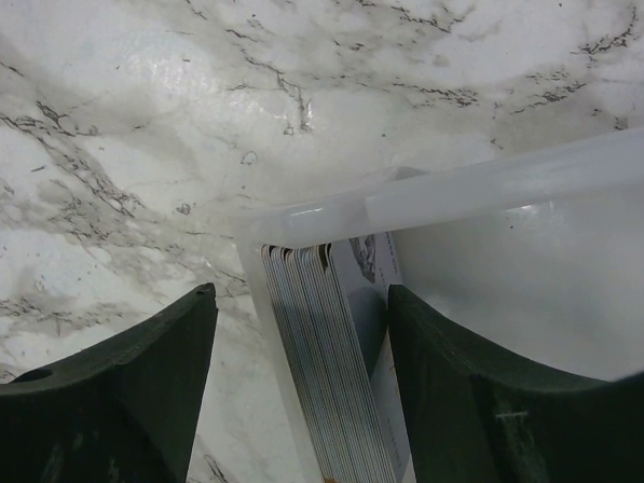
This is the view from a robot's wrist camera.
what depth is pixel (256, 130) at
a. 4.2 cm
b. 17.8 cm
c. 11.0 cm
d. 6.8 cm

b

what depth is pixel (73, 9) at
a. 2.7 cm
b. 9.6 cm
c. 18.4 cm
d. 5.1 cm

c

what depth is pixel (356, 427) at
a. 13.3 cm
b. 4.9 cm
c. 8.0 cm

a

